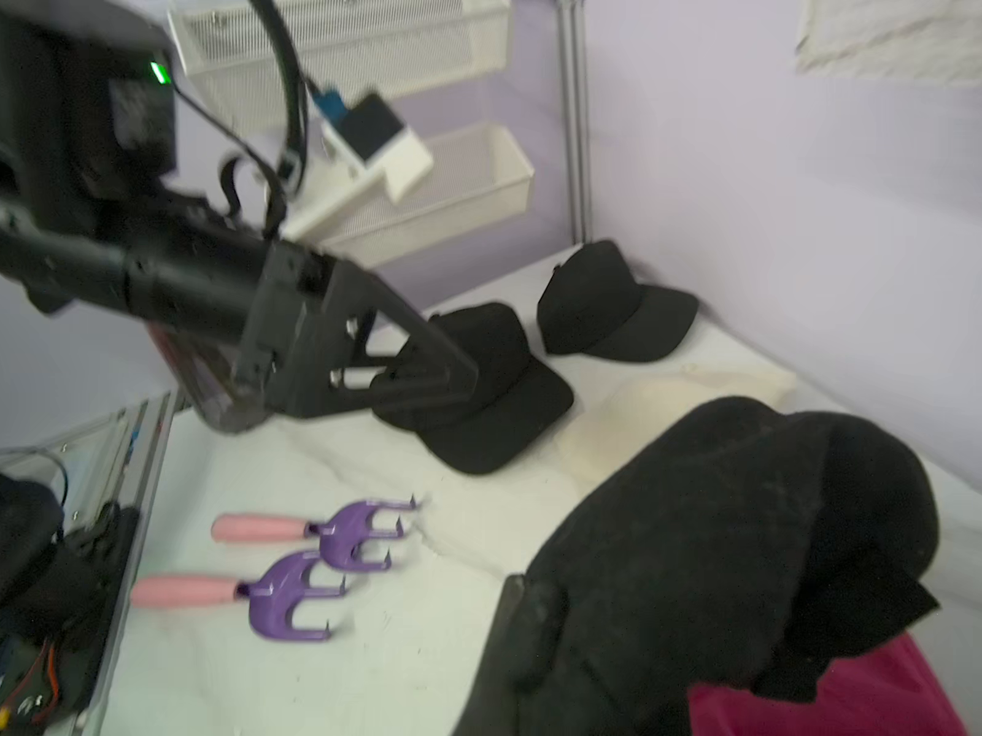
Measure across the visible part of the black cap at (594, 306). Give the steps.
Physical size: about 18.4 cm
Edges: (552, 278), (666, 354)
Size in the image = sqrt((666 - 552)^2 + (354 - 278)^2) = 137 px
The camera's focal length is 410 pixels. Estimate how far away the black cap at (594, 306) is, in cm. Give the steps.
Distance = focal length * physical size / size in the image = 410 * 18.4 / 137 = 55.1 cm
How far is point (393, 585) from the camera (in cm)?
37.3
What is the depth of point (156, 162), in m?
0.17
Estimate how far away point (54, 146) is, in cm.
14.8
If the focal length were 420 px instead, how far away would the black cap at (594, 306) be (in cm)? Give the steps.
Distance = focal length * physical size / size in the image = 420 * 18.4 / 137 = 56.4 cm
